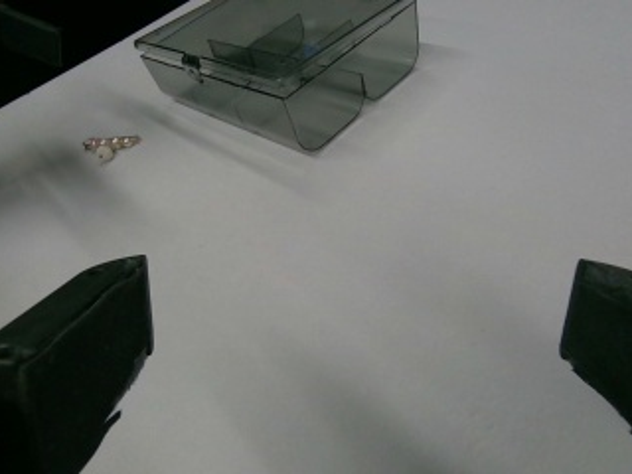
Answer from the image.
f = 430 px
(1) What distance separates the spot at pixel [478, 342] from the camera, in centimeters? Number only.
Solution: 16.6
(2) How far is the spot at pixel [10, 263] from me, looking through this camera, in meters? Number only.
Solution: 0.283
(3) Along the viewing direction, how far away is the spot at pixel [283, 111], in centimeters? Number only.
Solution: 25.1
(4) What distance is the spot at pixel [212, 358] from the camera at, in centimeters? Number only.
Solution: 19.3
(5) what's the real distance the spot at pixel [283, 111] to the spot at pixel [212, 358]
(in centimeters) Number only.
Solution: 14.3
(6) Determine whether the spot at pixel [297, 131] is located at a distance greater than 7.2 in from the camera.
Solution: Yes
